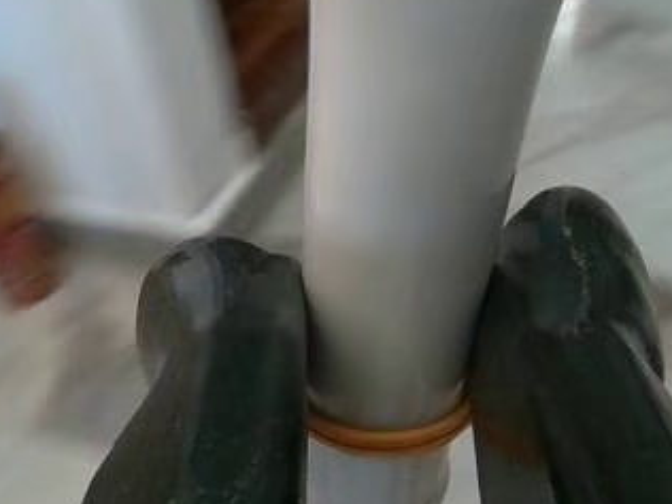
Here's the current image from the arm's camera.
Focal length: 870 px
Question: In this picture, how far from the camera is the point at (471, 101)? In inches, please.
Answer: 2.8 in

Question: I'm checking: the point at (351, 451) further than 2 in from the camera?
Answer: yes

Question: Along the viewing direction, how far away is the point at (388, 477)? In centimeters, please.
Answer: 10.5 cm

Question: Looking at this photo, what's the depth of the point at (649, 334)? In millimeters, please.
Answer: 85 mm

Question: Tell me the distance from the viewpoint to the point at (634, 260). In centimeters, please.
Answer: 9.6 cm

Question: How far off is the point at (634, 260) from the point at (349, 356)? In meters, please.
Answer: 0.033 m

